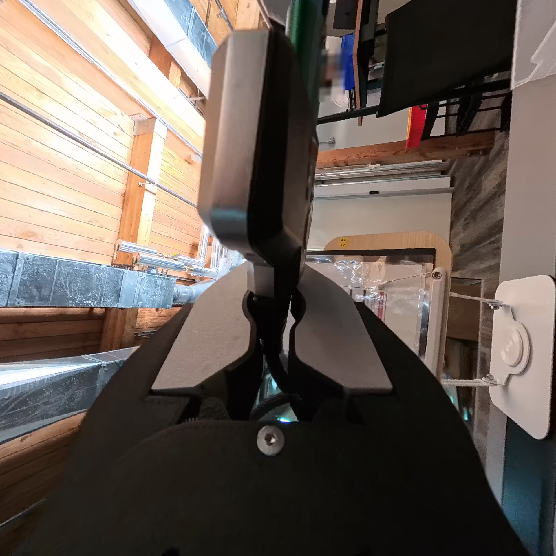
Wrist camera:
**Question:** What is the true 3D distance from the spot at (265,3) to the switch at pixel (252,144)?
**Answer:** 3.9 inches.

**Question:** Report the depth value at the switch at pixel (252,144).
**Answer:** 1.7 inches.

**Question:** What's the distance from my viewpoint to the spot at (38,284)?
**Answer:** 56.0 inches.

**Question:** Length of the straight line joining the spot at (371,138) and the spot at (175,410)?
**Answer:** 219.6 inches.

